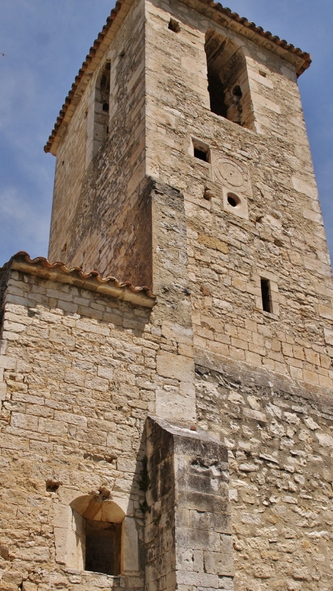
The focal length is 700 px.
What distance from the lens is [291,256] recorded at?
31.9 ft

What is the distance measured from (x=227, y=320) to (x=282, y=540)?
101 inches

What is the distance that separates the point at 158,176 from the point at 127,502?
4.32 meters

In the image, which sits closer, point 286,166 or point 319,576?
point 319,576

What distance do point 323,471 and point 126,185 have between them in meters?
4.49

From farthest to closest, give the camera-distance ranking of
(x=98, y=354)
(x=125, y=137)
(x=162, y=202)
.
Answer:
(x=125, y=137) → (x=162, y=202) → (x=98, y=354)

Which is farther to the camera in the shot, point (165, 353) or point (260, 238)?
point (260, 238)

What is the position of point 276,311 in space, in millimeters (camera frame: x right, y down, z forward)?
(1403, 205, 8958)

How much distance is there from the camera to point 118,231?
933 cm

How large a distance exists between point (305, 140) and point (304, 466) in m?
5.89

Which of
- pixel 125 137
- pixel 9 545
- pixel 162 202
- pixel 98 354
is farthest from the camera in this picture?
pixel 125 137

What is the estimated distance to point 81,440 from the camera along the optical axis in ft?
20.8

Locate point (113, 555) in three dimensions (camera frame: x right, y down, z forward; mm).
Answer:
(-497, 2422, 6484)

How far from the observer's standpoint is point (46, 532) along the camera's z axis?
571 cm

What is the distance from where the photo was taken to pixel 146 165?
8.97 m

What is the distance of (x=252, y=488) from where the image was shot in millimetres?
7125

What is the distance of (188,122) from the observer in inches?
390

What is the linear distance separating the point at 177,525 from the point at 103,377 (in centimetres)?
165

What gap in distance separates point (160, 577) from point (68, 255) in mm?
6864

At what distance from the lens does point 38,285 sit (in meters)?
6.88

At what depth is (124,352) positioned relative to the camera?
7053 mm

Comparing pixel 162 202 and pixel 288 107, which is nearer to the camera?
pixel 162 202

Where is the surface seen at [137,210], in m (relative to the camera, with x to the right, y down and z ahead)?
(-0.35, -1.06, 8.84)
